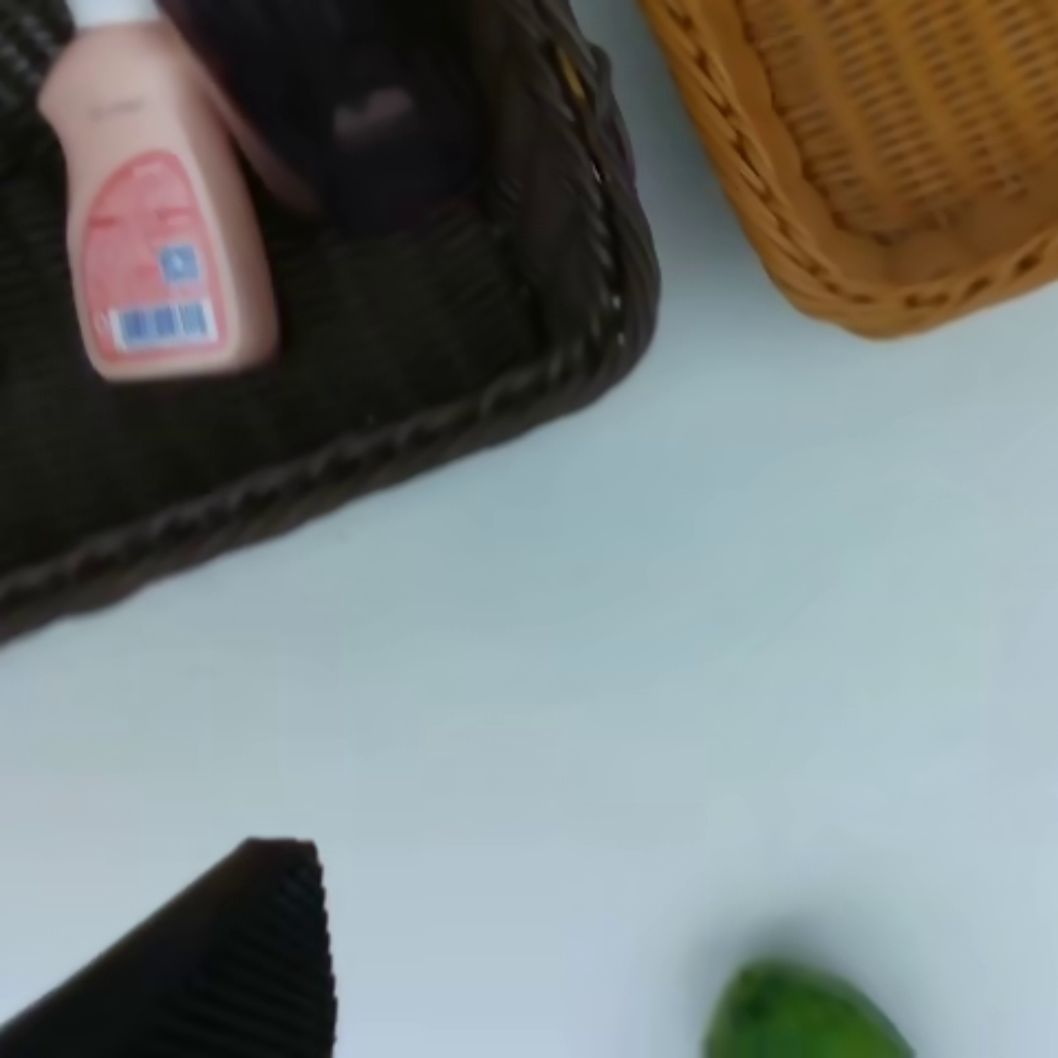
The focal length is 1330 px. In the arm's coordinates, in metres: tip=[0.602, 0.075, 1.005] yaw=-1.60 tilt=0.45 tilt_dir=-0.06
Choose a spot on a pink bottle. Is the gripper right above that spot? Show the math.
Pink bottle: pixel (155, 208)
Going straight down, the gripper lands at: (711, 678)
Offset right in the image ≈ -0.148 m
Offset up in the image ≈ 0.130 m
Image right, in the arm's axes = (cos(yaw), sin(yaw)) = (cos(-1.60), sin(-1.60)) = (-0.029, -1.000)
Image up, in the arm's axes = (-sin(yaw), cos(yaw)) = (1.000, -0.029)
Move = offset right × image right + offset up × image up = -0.148 × (-0.029, -1.000) + 0.130 × (1.000, -0.029) = (0.134, 0.144) m
Goal = tip + move = (0.602, 0.075) + (0.134, 0.144) = (0.736, 0.219) m
Distance to move = √(0.134² + 0.144²) = 0.197 m
Lined up (within 0.02 m)? 0.197 ≥ 0.02, so no
